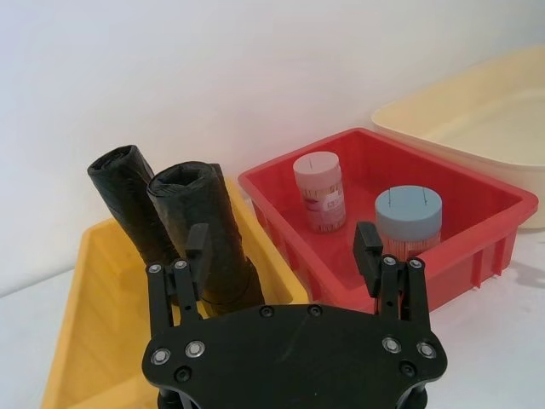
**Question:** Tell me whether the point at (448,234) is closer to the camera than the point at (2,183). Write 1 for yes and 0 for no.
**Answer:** 1

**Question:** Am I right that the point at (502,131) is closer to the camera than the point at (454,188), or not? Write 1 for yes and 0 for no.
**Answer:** 0

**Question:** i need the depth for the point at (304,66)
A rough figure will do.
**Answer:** The depth is 46 centimeters.

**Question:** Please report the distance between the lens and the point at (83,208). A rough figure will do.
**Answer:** Around 44 centimeters.

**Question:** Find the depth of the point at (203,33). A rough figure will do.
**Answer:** Roughly 40 centimeters from the viewpoint.

